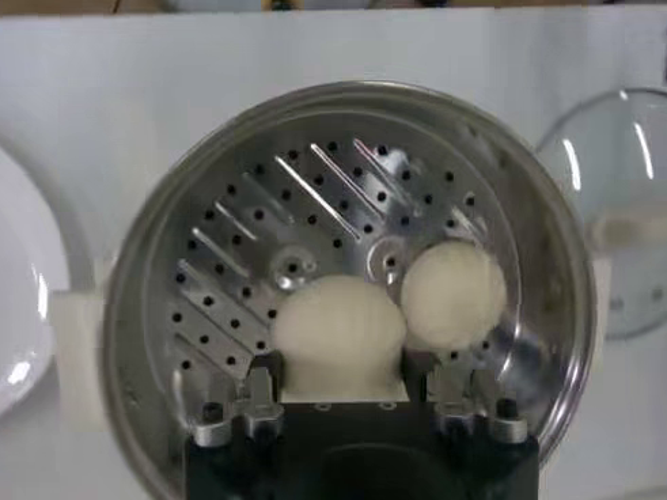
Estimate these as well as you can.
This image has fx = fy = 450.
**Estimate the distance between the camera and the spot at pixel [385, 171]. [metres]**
0.318 m

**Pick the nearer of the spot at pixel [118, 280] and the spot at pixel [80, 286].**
The spot at pixel [118, 280]

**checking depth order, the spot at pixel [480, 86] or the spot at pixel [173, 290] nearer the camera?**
The spot at pixel [173, 290]

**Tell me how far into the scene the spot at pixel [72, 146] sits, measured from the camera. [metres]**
0.410 m

